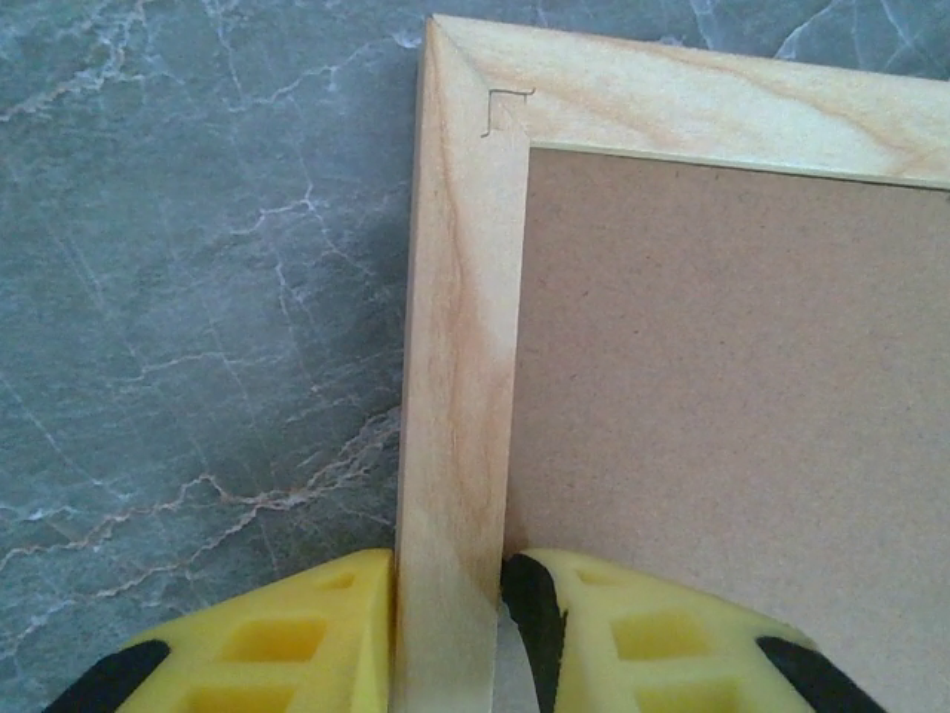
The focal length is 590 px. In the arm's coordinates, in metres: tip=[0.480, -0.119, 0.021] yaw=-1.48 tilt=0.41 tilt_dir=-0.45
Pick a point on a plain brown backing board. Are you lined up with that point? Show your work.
Plain brown backing board: pixel (731, 430)
Going straight down, the gripper lands at: (475, 574)
Error right in the image: about 0.048 m
Error up in the image: about 0.019 m
Image right, in the arm's axes = (cos(yaw), sin(yaw)) = (cos(-1.48), sin(-1.48)) = (0.091, -0.996)
Image up, in the arm's axes = (-sin(yaw), cos(yaw)) = (0.996, 0.091)
Move = error right * image right + error up * image up = 0.048 * (0.091, -0.996) + 0.019 * (0.996, 0.091) = (0.023, -0.046) m
Target = tip + move = (0.480, -0.119) + (0.023, -0.046) = (0.503, -0.165) m
Distance to move = sqrt(0.023^2 + (-0.046)^2) = 0.051 m
Lined up (within 0.02 m)? 0.051 >= 0.02, so no
